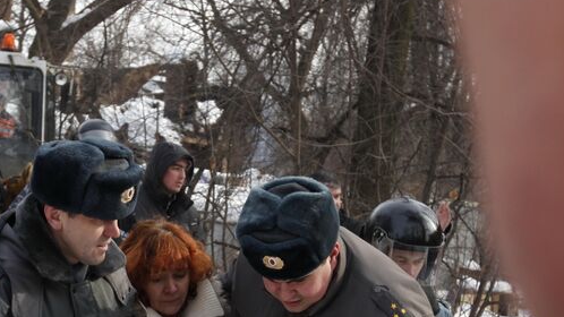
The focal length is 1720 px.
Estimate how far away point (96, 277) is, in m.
4.476
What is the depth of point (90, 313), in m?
4.402
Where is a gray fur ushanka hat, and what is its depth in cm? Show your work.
Location: (85, 177)
Opposite edges: (31, 172), (139, 182)
Apparent size = sqrt((139 - 31)^2 + (182 - 172)^2) = 108 px
True size: about 27.3 cm
Distance = focal length * true size / apparent size = 1720 * 27.3 / 108 = 434.8 cm
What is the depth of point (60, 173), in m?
4.309
